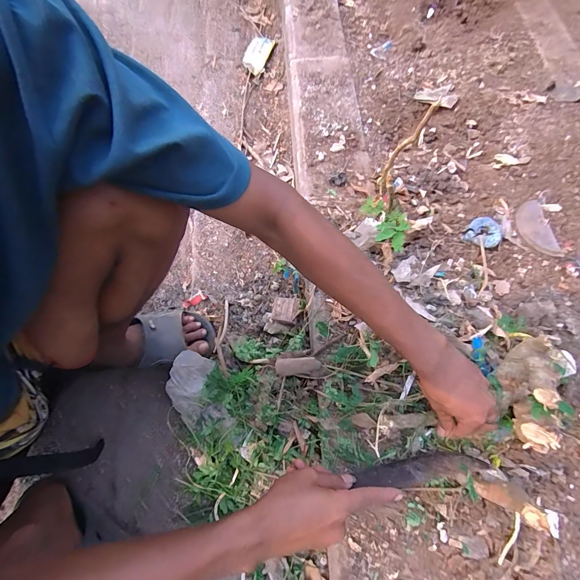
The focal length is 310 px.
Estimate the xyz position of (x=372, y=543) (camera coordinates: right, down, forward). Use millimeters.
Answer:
(110, 337, 417)

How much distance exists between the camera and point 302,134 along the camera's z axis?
0.693 m

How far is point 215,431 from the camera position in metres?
0.522

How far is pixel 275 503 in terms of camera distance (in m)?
0.308

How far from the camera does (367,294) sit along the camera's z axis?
334 mm

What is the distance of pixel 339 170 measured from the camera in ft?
2.111

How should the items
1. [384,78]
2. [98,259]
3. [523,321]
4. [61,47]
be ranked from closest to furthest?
[61,47], [98,259], [523,321], [384,78]

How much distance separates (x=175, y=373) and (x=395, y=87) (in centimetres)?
81.2

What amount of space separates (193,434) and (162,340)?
0.563ft

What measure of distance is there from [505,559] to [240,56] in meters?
1.279

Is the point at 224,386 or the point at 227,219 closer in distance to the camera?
the point at 227,219

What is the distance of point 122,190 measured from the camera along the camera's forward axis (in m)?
0.252

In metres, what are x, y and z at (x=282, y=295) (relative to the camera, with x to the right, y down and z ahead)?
(-0.015, 0.013, 0.662)

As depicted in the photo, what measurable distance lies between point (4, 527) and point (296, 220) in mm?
566

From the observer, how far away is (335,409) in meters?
0.477

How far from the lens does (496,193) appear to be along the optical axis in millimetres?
633

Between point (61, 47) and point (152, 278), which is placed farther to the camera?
point (152, 278)

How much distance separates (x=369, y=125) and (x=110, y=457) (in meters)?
0.843

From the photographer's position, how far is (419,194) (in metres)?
0.609

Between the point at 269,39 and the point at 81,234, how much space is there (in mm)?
1018

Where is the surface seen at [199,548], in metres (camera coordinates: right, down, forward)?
(-0.081, 0.231, 0.280)

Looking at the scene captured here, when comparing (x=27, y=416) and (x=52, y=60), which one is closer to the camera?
(x=52, y=60)

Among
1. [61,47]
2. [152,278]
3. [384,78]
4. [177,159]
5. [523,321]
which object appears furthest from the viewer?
[384,78]
